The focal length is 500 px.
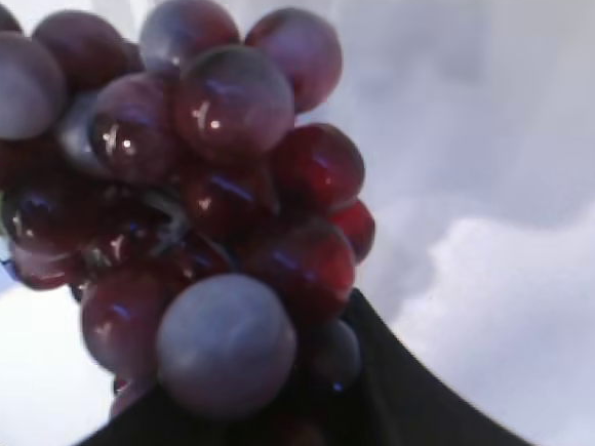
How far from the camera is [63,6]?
0.553 ft

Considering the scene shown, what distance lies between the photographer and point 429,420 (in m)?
0.070

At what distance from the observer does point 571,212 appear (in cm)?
14.3

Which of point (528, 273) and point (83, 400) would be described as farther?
point (83, 400)

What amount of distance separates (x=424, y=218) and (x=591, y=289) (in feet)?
0.167

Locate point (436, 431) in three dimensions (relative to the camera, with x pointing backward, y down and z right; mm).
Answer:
(-67, 27, 18)

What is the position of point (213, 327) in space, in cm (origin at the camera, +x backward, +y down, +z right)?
(-6.5, 1.3, -1.1)

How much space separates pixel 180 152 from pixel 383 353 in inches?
1.91

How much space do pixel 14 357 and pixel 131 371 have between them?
200mm

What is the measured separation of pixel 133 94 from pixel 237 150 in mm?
18

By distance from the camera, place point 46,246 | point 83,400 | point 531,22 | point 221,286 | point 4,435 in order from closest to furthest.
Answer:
point 221,286, point 46,246, point 531,22, point 83,400, point 4,435

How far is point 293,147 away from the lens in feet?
0.295

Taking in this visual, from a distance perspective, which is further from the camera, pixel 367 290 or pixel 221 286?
pixel 367 290

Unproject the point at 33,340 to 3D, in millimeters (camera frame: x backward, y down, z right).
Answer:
(-233, 53, -120)

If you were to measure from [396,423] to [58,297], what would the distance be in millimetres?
189

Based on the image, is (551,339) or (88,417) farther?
(88,417)

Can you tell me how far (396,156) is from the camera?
15.2cm

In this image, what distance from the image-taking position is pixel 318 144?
0.090 metres

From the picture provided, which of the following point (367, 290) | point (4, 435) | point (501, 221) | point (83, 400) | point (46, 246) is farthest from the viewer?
point (4, 435)

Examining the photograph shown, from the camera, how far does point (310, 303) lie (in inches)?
3.17

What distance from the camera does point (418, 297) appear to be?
167mm

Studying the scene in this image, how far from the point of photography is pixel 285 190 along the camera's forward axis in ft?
0.297

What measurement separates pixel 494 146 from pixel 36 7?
0.158 metres
